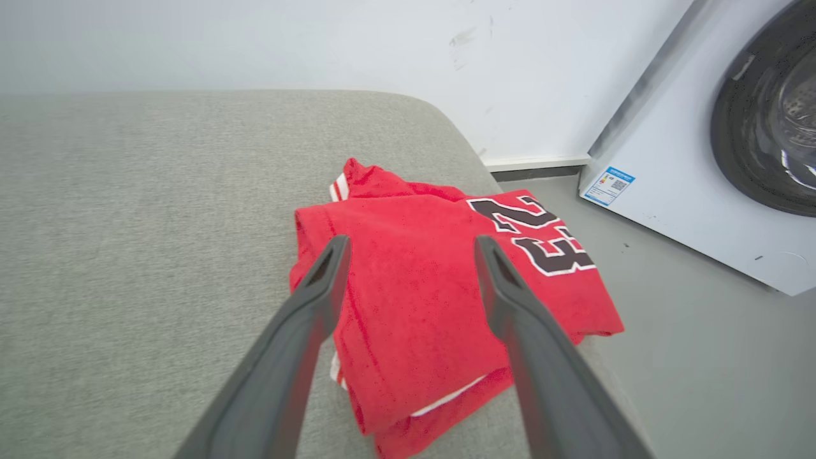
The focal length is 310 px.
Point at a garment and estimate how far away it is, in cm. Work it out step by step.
Location: (408, 224)
Opposite edges: (369, 166), (503, 390)
Apparent span = √((503 - 369)² + (390 - 166)²) = 261 px
Actual span ≈ 18.8 cm
Distance from the camera = focal length · actual span / apparent span = 310 · 18.8 / 261 = 22.3 cm
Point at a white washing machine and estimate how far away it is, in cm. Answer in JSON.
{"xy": [733, 159], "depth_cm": 63.4}
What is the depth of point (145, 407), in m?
0.150
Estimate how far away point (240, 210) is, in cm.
23.4
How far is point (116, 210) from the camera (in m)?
0.213
